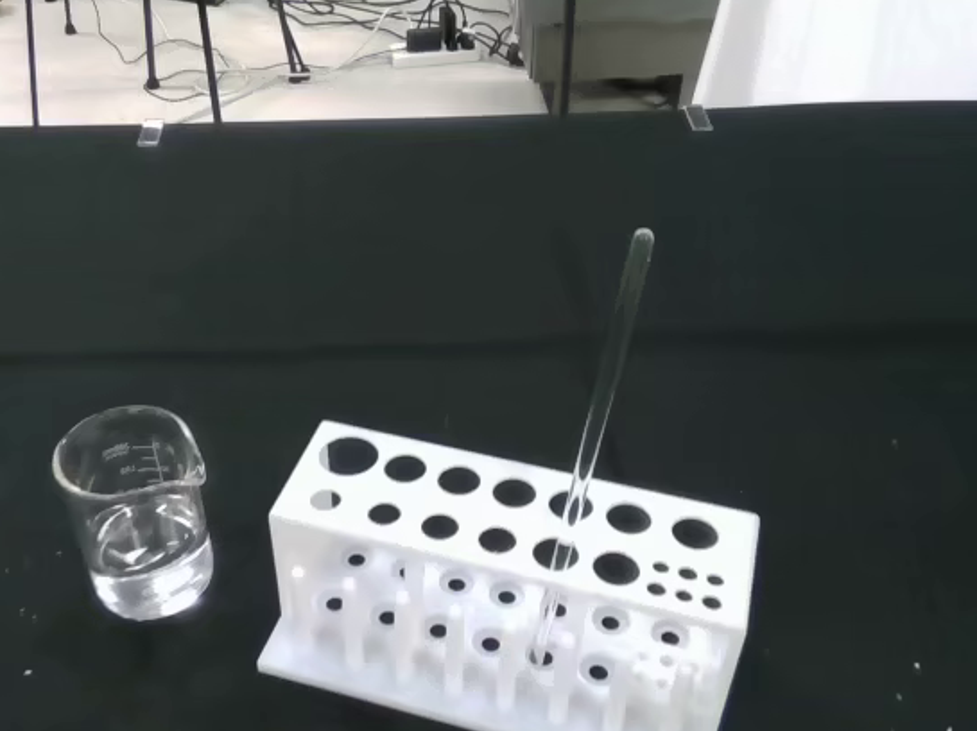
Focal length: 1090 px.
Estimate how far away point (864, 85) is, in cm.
136.5
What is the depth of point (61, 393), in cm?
72.5
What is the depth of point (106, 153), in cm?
95.9
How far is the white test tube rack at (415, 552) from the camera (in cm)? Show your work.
True span ~ 22.6 cm
Edge pixels: (272, 546), (738, 656)
Span in the image = sqrt((738 - 272)**2 + (656 - 546)**2) = 479 px
Depth = focal length * true span / span in the image = 1090 * 22.6 / 479 = 51.4 cm
